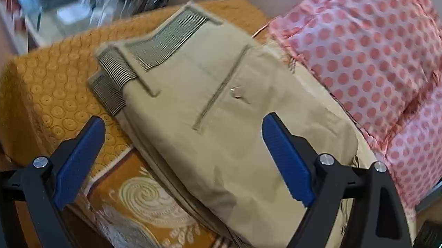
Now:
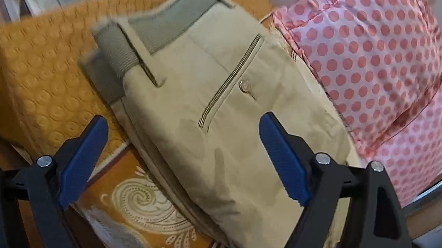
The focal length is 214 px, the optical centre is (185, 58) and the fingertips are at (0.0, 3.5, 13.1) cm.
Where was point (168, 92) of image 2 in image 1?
[164, 101]
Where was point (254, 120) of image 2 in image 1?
[250, 122]
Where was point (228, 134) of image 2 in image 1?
[224, 135]
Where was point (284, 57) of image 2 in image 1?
[274, 62]
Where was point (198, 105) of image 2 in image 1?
[192, 111]
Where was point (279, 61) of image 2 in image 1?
[269, 67]
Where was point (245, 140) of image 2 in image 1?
[241, 140]
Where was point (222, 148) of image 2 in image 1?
[218, 147]
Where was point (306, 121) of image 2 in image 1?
[304, 120]
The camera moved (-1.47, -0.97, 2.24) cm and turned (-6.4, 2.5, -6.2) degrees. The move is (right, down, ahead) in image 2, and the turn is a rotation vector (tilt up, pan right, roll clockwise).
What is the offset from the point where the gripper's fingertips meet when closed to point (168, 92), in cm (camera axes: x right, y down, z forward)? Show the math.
Match in image 1: (164, 101)
Lens distortion: small
Corrected for the turn = (164, 101) rotated by (6.4, -2.5, 6.2) degrees = (152, 74)
Parallax in y = 74 − 92 = -18 px
Pixels from centre = 74 − 58 = 16 px
Depth = (focal length × move down − pixels from centre × move ahead) / parallax = (214 × (-0.97) − 16 × 2.24) / (-18) = (-207.58 − 35.84) / (-18) = -243.42 / (-18) = 13.5 cm
Right of the camera = (x − centre x) × depth / focal length = (168 − 185) × 13.5 / 214 = -1.1 cm
Down from the camera = (y − centre y) × depth / focal length = (92 − 58) × 13.5 / 214 = 2.1 cm
From the fingertips = (right, down, depth) − fingertips = (-1.1, 2.1, 13.5) − (0.0, 3.5, 13.1) = (-1.1, -1.4, 0.4) cm
Between the fingers? maybe
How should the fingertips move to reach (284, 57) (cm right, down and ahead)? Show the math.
Match in image 1: (274, 62)
Lens distortion: too large to triangulate
Estimated depth ≈ 22.9 cm
Right of the camera ≈ 11.5 cm
Down from the camera ≈ -0.1 cm
From the fingertips = (right, down, depth) − fingertips = (11.5, -0.1, 22.9) − (0.0, 3.5, 13.1) = (11.5, -3.6, 9.8) cm
Between the fingers? no
